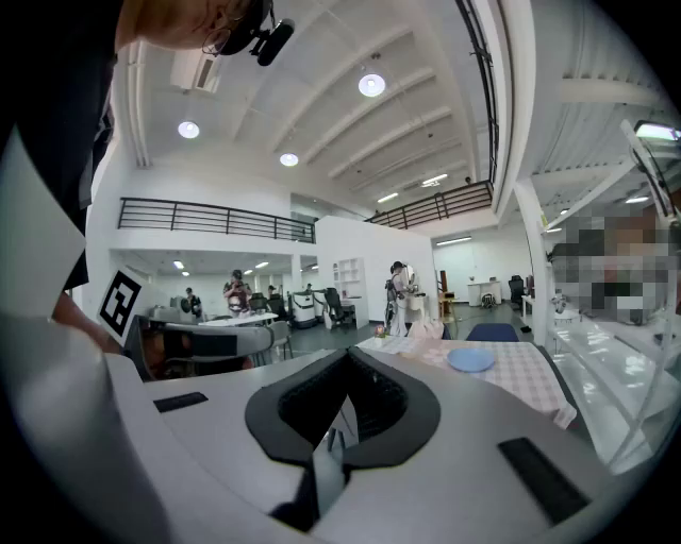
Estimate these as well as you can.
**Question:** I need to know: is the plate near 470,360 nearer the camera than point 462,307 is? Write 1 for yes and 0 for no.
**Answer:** 1

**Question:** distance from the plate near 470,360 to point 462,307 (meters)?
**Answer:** 4.943m.

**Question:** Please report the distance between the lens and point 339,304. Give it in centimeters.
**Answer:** 374.9cm.

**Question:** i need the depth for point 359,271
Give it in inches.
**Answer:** 174.6in.

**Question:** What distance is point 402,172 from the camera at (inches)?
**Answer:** 266.1in.

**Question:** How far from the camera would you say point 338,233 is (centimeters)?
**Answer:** 513.7cm.

